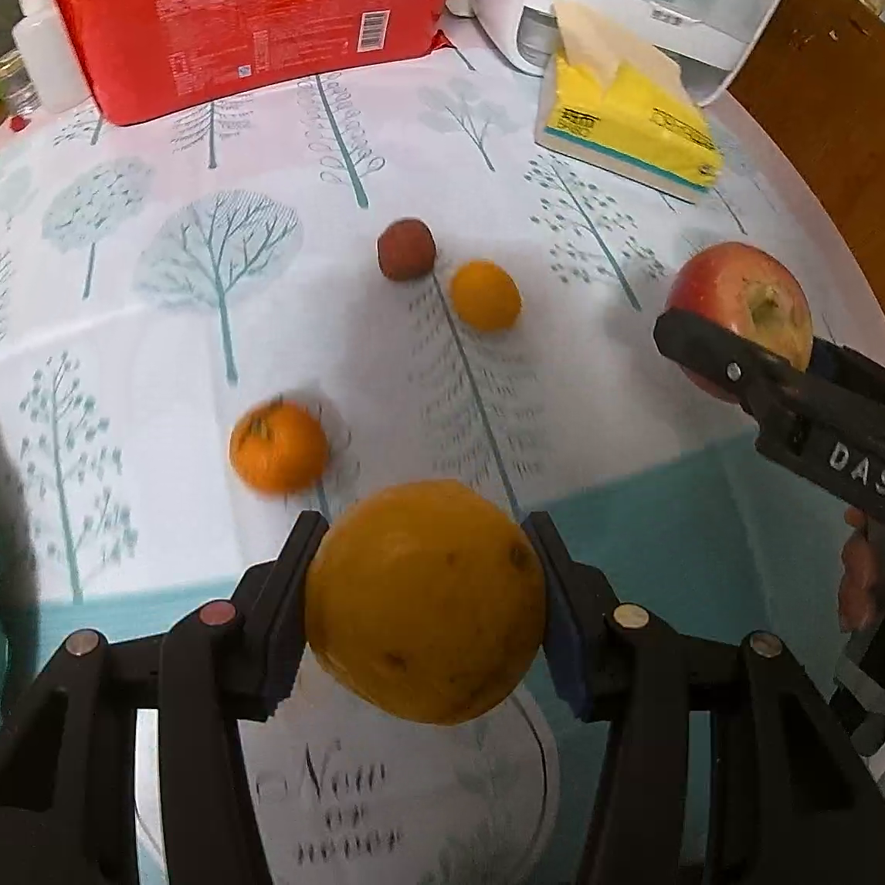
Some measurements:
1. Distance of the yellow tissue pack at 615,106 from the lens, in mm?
250 millimetres
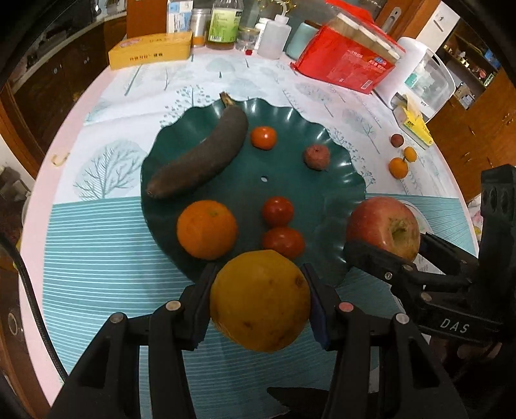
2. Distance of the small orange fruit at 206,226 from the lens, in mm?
130 millimetres
